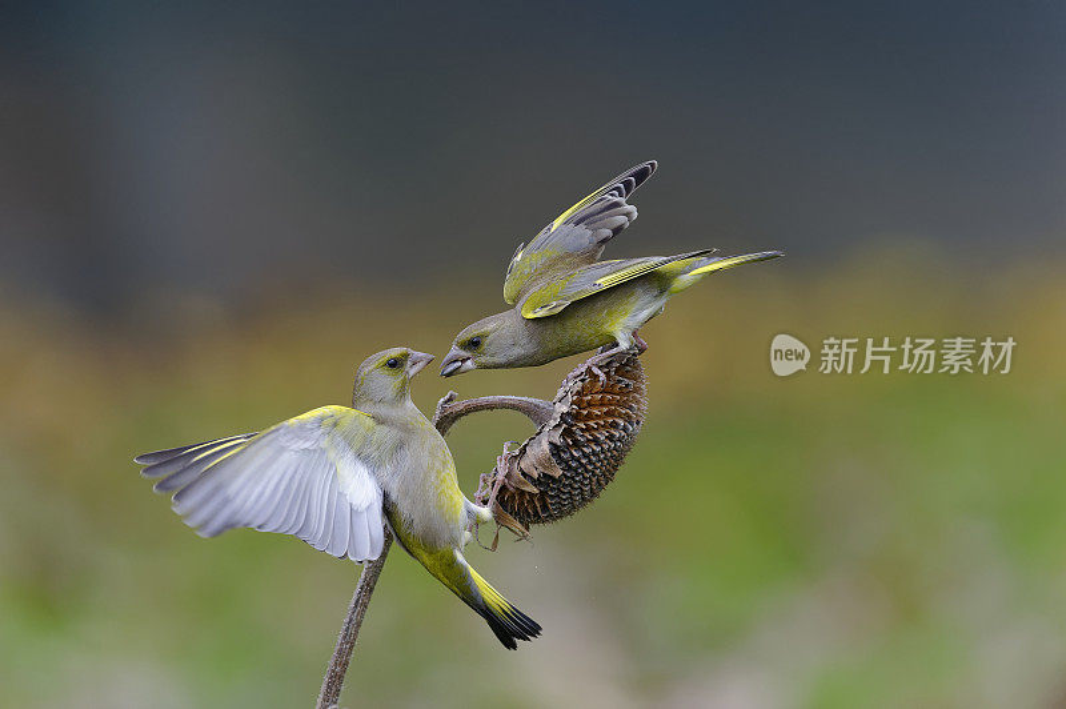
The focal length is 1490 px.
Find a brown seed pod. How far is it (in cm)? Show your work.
Position in the image: (565, 443)
Opposite edges: (493, 509), (642, 368)
Span in the image = sqrt((642 - 493)^2 + (509 - 368)^2) = 205 px
Actual span: about 9.4 cm
Distance from the camera = focal length * actual span / span in the image = 1490 * 9.4 / 205 = 68.3 cm
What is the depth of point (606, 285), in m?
0.70
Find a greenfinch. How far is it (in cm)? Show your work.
Position in the image: (344, 484)
Opposite edges: (140, 456), (488, 520)
Span in the image = sqrt((488 - 140)^2 + (520 - 456)^2) = 354 px
Actual span: about 15.4 cm
Distance from the camera = focal length * actual span / span in the image = 1490 * 15.4 / 354 = 64.8 cm
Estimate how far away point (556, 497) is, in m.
0.68
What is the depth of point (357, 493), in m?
0.65
